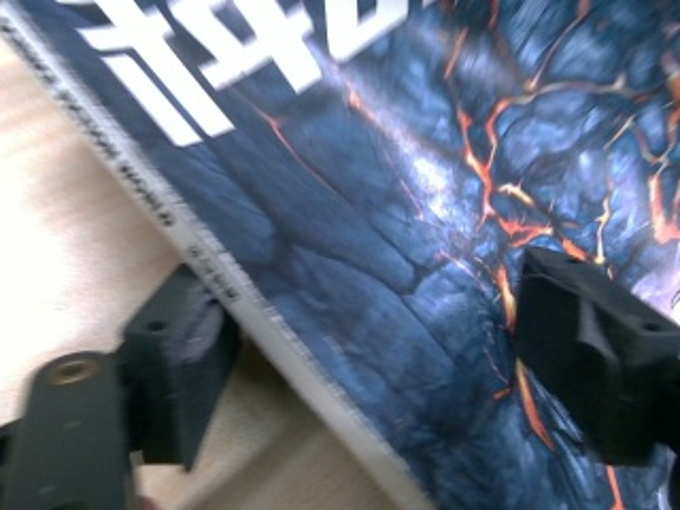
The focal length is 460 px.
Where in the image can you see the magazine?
[485, 179]

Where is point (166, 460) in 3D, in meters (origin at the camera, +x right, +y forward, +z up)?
(-0.025, 0.066, -0.030)

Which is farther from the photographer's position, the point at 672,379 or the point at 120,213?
the point at 120,213

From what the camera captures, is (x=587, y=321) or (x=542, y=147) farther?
(x=542, y=147)

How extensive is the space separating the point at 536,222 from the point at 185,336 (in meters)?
0.082

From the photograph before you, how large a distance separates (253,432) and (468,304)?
5.5cm

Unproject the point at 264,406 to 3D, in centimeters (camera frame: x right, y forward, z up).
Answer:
(-1.7, 10.7, -3.5)

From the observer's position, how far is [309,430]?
10.7cm

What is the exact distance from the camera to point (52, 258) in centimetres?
10.7

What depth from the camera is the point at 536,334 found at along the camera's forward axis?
0.088 m

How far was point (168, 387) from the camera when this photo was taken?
2.49 inches

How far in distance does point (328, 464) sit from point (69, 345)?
64 millimetres

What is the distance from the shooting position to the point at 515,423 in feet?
0.308

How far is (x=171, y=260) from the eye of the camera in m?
0.114

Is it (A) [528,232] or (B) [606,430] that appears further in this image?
(A) [528,232]

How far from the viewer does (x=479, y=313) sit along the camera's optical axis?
3.85 inches

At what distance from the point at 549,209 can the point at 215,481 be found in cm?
9.8

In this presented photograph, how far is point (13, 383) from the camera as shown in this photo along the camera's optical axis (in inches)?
3.73
